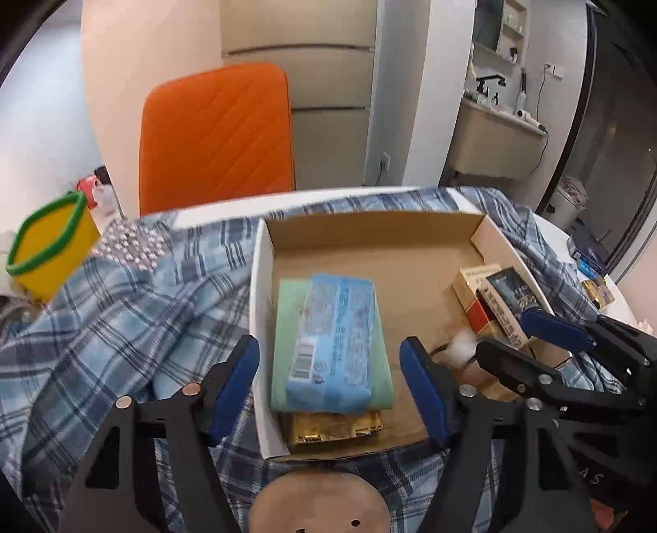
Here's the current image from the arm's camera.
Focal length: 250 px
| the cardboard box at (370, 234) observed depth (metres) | 0.239 |
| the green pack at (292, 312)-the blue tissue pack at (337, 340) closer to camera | blue tissue pack |
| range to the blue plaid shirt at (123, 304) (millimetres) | 164 |
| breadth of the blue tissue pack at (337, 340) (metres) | 0.038 |
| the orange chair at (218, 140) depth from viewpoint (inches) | 16.2 |
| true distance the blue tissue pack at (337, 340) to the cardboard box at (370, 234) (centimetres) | 14.1 |
